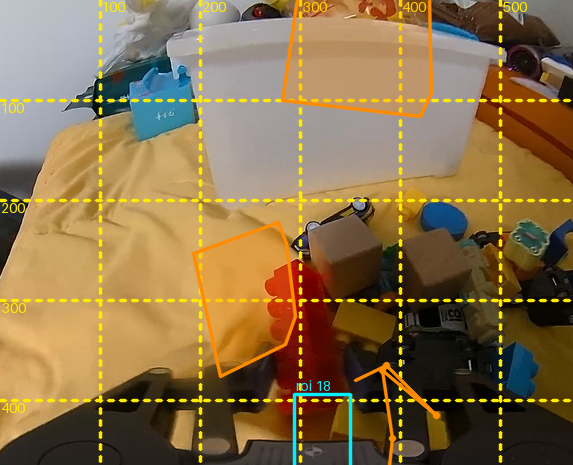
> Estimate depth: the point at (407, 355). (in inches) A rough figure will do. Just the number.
6
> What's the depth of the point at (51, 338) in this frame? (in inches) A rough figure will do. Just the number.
7
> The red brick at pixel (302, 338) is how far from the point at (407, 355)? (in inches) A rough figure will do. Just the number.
2
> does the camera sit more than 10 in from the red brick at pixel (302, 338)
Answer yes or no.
no
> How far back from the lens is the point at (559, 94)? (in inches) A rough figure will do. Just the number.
12
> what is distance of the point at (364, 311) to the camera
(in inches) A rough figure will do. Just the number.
7
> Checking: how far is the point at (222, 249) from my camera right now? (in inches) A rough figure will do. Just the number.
8
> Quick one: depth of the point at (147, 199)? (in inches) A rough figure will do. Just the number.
11
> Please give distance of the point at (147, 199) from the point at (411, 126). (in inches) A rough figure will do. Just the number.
9
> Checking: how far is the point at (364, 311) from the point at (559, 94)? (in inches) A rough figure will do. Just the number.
16
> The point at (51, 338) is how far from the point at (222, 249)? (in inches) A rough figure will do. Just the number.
5
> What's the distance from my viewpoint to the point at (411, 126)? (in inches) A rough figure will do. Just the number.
10
